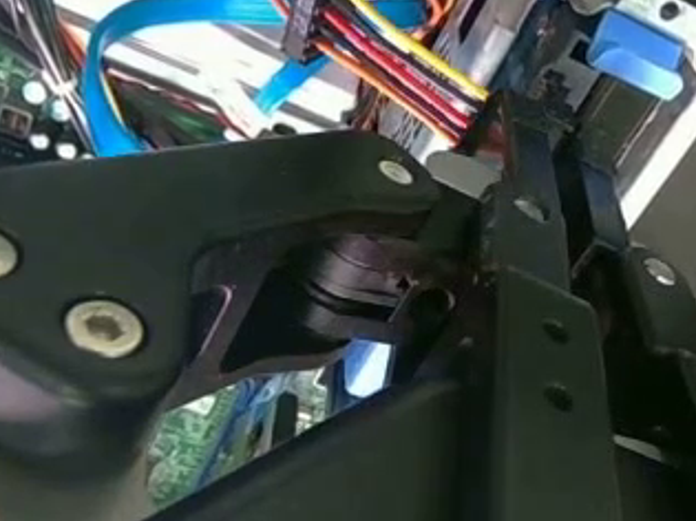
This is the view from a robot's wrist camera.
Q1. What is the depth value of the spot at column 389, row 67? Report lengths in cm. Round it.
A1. Roughly 15cm.

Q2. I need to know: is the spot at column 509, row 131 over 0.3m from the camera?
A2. no

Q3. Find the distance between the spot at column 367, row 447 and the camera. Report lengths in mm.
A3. Its depth is about 77mm.

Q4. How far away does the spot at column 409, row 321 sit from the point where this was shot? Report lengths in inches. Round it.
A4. Approximately 4in.

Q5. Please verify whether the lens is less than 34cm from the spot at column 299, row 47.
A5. yes

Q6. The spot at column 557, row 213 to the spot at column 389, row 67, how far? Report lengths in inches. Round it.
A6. Roughly 2in in a straight line.

